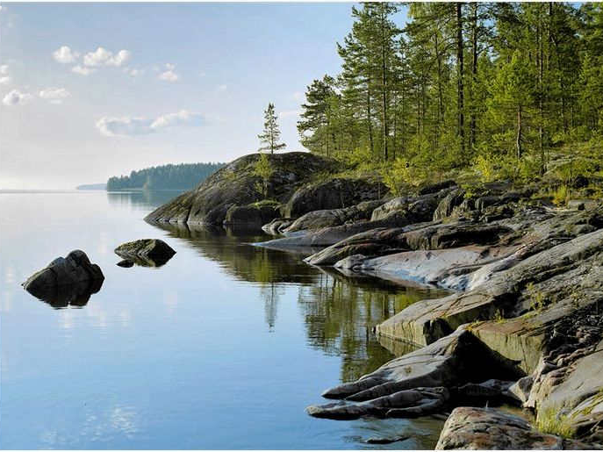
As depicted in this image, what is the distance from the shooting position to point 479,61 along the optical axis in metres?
52.2

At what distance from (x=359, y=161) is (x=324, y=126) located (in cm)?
1758

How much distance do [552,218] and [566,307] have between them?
1285cm

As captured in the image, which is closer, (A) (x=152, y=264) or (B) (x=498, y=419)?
(B) (x=498, y=419)

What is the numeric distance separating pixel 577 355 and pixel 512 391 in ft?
4.11

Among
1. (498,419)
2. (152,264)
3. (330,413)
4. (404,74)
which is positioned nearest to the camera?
(498,419)

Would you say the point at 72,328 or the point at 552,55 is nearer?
the point at 72,328

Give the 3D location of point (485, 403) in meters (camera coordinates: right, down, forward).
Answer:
(3.07, 2.96, 10.68)

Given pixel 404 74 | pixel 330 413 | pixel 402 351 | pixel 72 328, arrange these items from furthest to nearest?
1. pixel 404 74
2. pixel 72 328
3. pixel 402 351
4. pixel 330 413

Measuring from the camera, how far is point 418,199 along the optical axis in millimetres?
38039

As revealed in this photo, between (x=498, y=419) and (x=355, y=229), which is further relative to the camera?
(x=355, y=229)

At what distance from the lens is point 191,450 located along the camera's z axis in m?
9.10

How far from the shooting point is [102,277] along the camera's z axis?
25261mm

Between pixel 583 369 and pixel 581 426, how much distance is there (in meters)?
2.07

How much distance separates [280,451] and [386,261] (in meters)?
17.7

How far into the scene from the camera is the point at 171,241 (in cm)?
4144

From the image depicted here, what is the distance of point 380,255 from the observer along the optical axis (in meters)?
27.3

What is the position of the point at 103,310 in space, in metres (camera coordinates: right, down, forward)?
(-6.02, 2.56, 19.49)

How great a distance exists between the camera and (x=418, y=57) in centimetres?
5603

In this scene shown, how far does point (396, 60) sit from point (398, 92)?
19.1ft

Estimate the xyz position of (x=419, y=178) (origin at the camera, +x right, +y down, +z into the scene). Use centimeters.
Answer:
(887, -355, 4797)

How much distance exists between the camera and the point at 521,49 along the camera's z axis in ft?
168

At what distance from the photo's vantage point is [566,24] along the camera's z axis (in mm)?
54173
